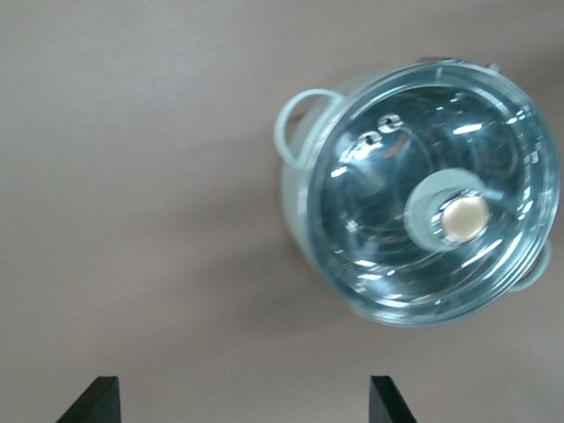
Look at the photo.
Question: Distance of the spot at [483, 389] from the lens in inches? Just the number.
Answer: 24.1

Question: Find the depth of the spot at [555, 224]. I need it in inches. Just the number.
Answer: 22.4

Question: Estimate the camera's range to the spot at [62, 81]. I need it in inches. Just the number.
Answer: 17.7

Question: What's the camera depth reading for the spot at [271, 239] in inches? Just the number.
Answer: 20.5

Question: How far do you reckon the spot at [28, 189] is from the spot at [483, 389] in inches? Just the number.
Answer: 26.0

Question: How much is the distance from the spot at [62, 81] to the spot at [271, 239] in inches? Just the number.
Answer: 11.5

